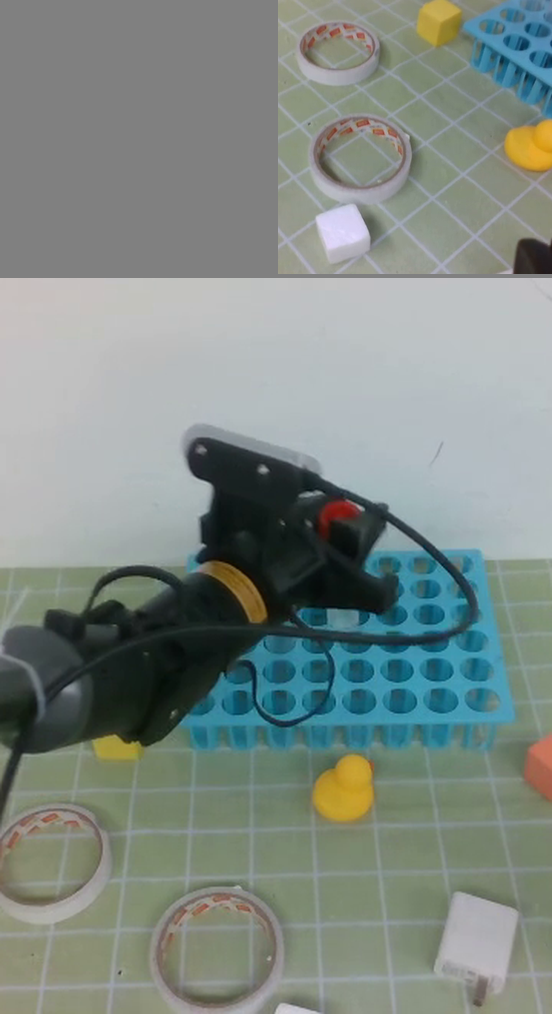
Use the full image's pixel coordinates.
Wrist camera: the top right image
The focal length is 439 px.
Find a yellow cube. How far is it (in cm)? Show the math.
Location: (438, 19)
Edges: (426, 40), (451, 2)
Span in pixels = √((451 − 426)² + (40 − 2)²) = 45 px
Real span ≈ 5.4 cm
Distance = focal length × real span / span in pixels = 439 × 5.4 / 45 = 52.7 cm
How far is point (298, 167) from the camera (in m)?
0.42
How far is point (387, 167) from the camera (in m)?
0.42
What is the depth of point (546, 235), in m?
0.37
